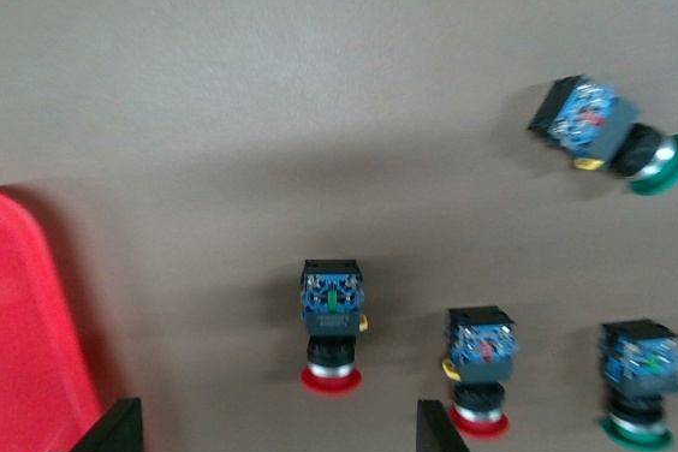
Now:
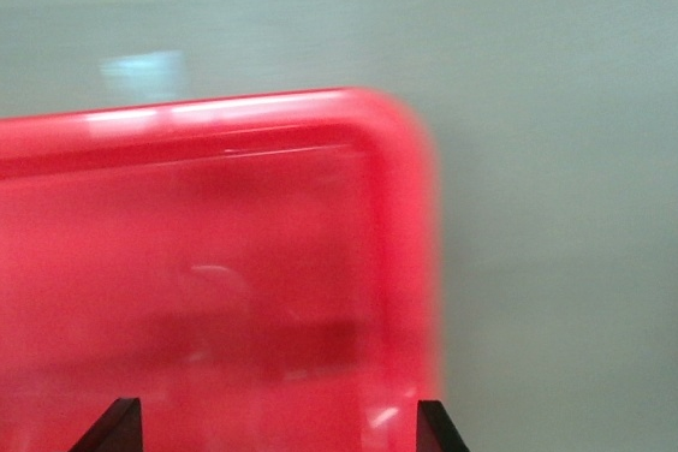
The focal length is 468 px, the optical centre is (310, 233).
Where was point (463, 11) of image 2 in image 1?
[87, 114]
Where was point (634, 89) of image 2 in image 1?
[258, 158]
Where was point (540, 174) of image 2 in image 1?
[188, 233]
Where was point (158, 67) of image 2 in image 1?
out of view
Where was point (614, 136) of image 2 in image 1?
[250, 198]
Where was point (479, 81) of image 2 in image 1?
[114, 165]
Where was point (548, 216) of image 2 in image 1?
[205, 267]
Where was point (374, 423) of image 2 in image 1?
hidden
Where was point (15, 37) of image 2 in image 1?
out of view
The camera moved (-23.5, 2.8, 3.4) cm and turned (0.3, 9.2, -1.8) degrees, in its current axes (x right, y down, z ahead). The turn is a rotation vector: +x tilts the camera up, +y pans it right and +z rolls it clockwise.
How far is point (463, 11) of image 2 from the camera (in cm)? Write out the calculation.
Match in image 1: (87, 114)
Lens distortion: small
Without the rotation = (87, 114) rotated by (-0.3, -9.2, 1.8) degrees = (-9, 96)
Parallax in x = -9 - 463 = -472 px
Pixels from centre = -9 - 310 = -319 px
Depth = (focal length * move right - pixels from centre * move ahead) / parallax = (468 * (-23.5) - (-319) * 3.4) / (-472) = (-10998 - (-1084.6)) / (-472) = -9913.4 / (-472) = 21.0 cm
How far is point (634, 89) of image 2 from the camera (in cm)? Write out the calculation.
Match in image 1: (258, 158)
Lens distortion: small
Without the rotation = (258, 158) rotated by (-0.3, -9.2, 1.8) degrees = (182, 155)
Parallax in x = 182 - 634 = -452 px
Pixels from centre = 182 - 310 = -128 px
Depth = (focal length * move right - pixels from centre * move ahead) / parallax = (468 * (-23.5) - (-128) * 3.4) / (-452) = (-10998 - (-435.2)) / (-452) = -10562.8 / (-452) = 23.4 cm
